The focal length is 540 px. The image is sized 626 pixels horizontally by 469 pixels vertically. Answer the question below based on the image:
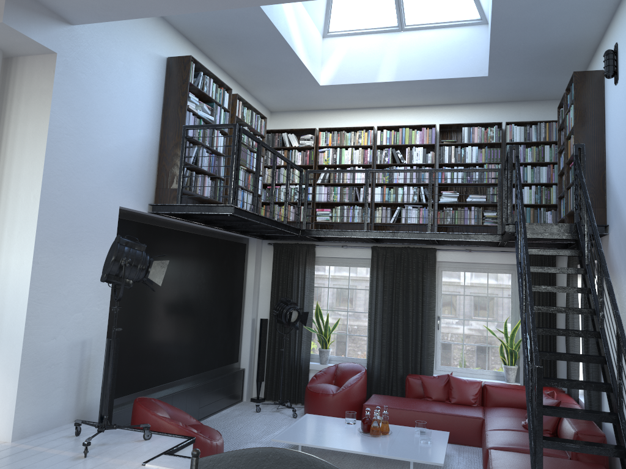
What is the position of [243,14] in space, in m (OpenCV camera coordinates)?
(-0.73, -2.06, 5.62)

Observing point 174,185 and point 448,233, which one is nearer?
point 174,185

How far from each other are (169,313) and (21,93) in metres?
2.89

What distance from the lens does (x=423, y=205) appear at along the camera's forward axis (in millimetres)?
7844

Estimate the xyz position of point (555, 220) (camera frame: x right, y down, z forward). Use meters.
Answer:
(3.20, 0.10, 7.16)

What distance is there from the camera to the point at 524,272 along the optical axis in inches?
177

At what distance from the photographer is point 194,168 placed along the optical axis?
6055 millimetres

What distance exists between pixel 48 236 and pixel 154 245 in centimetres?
167

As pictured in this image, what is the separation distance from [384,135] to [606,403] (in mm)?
4416

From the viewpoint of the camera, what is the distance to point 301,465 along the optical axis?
106 centimetres

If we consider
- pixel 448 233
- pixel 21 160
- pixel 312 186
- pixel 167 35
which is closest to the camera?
pixel 21 160

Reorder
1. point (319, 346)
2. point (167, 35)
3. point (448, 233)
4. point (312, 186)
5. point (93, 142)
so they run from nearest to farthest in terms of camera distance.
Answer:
point (93, 142) → point (167, 35) → point (448, 233) → point (312, 186) → point (319, 346)

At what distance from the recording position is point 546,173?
7.26 m

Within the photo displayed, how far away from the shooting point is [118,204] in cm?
513

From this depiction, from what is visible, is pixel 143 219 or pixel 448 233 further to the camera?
pixel 448 233

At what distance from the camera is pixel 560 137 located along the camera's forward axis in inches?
266

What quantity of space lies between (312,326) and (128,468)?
16.0 ft

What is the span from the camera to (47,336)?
430 centimetres

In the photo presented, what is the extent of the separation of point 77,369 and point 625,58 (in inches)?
216

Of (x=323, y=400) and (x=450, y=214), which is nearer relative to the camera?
(x=323, y=400)

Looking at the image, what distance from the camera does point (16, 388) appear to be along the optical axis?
4027mm

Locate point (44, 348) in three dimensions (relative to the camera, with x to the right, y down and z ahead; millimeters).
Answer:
(-2117, 1070, 4268)

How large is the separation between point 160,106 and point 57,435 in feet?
10.8
